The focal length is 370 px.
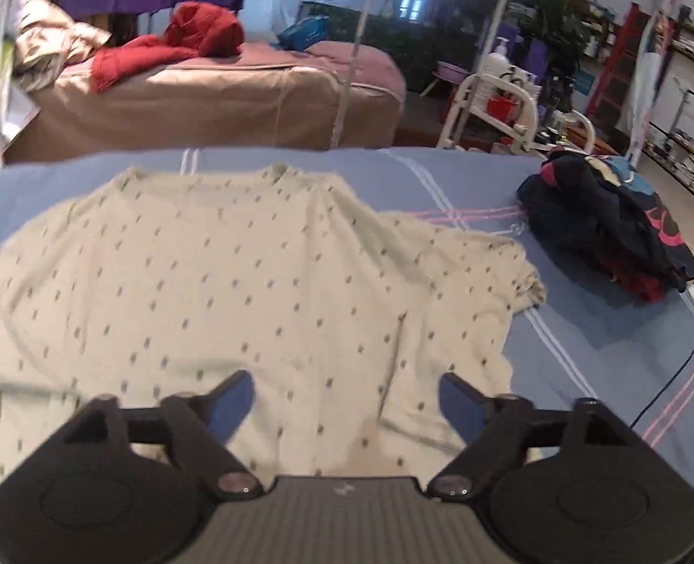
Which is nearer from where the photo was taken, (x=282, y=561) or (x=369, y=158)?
(x=282, y=561)

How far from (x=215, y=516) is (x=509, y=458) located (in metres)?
0.06

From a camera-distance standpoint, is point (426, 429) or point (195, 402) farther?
point (426, 429)

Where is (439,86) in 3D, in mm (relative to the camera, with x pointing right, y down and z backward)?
(906, -1913, -3132)

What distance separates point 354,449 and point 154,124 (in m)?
1.04

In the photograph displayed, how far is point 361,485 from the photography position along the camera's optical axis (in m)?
0.06

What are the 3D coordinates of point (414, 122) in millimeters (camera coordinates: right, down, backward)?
(512, -1208, -2563)

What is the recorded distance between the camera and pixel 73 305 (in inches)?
8.52

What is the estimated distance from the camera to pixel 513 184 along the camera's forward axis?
52.6 centimetres

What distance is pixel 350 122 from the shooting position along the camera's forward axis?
1115mm

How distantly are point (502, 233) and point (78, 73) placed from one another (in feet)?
3.78

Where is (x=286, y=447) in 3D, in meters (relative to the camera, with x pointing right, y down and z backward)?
(-0.036, 0.097, -0.197)

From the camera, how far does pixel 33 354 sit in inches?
7.15

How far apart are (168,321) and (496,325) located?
26.6 centimetres

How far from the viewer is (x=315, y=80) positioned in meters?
0.99

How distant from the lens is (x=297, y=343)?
9.93 inches

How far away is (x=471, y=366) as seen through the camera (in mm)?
265

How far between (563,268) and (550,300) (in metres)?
0.08

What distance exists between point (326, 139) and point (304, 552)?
119.6cm

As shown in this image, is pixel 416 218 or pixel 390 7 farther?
pixel 390 7

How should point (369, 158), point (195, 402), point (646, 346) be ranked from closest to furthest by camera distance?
point (195, 402) → point (646, 346) → point (369, 158)

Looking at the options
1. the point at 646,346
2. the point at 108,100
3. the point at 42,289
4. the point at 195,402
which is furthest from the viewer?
the point at 108,100

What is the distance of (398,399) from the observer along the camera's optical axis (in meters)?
0.24
